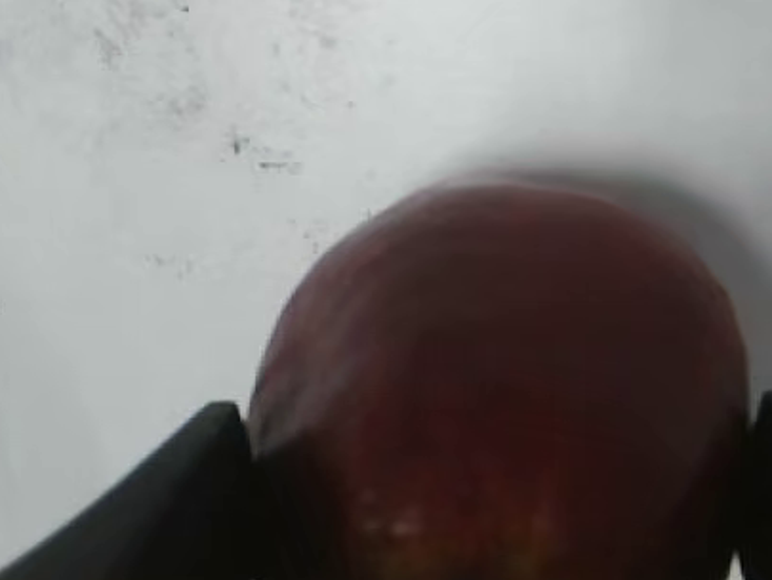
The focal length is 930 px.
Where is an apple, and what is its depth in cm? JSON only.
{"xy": [500, 508], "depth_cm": 9.8}
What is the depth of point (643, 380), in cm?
10.9
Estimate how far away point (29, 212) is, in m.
0.176
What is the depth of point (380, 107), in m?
0.159
